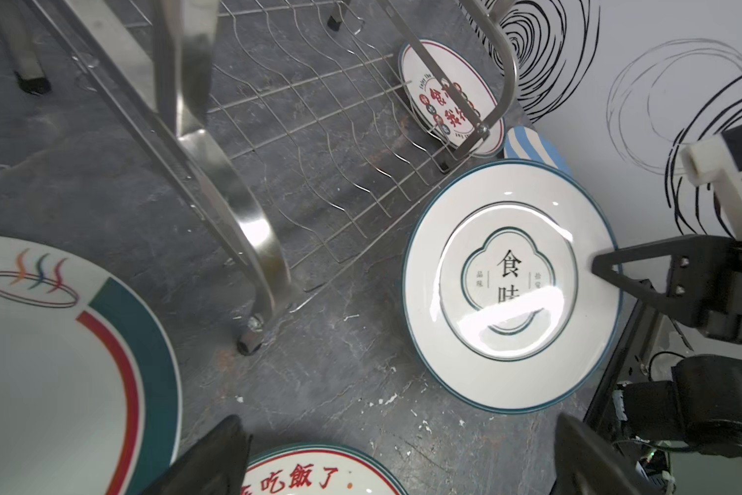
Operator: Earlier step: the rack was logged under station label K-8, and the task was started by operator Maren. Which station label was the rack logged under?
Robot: K-8
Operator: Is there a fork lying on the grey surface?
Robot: No, no fork is visible.
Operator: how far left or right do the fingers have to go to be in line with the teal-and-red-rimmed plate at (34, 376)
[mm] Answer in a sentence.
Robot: My estimate is 196 mm left.
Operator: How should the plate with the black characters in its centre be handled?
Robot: Grip it firmly by the rim and set it down gently so it does not slip or chip.
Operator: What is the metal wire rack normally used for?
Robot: It is normally used to hold items such as dishes while they dry or are stored.
